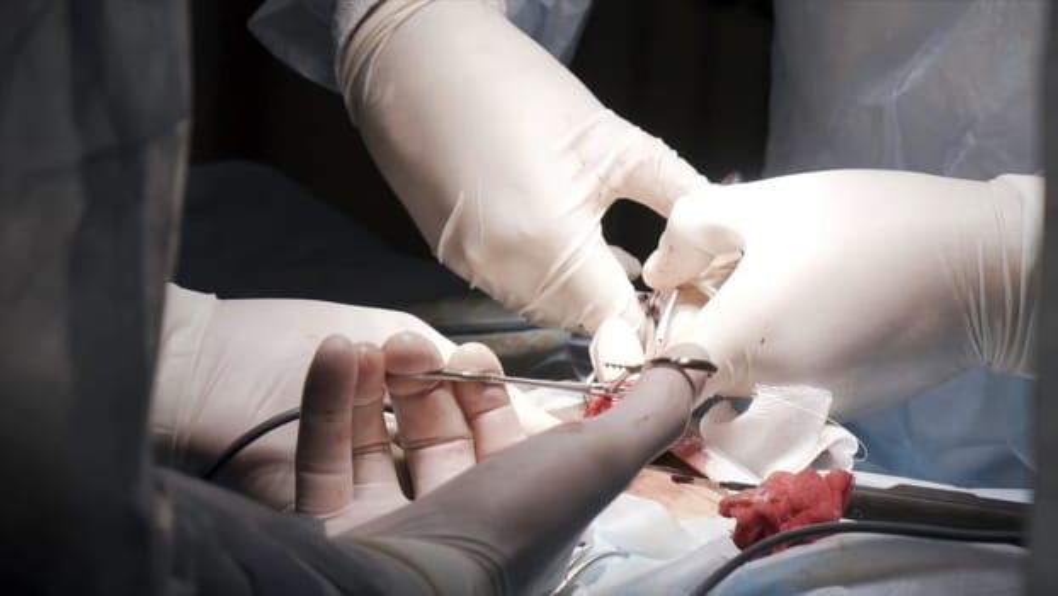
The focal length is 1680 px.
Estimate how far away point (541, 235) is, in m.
0.764
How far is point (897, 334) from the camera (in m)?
0.696
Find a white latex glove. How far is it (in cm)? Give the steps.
Position in the image: (858, 280)
Endpoints: (654, 286), (1035, 273)
Apparent span = sqrt((1035 - 654)**2 + (286 - 273)**2) = 381 px
Real span ~ 15.8 cm
Distance from the camera = focal length * real span / apparent span = 1680 * 15.8 / 381 = 69.7 cm
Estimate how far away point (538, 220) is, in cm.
76.5
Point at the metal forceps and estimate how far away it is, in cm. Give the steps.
Position in the image: (585, 385)
Endpoints: (392, 375), (708, 361)
Apparent span = sqrt((708 - 392)**2 + (375 - 361)**2) = 316 px
Real span ~ 12.5 cm
Distance from the camera = focal length * real span / apparent span = 1680 * 12.5 / 316 = 66.5 cm
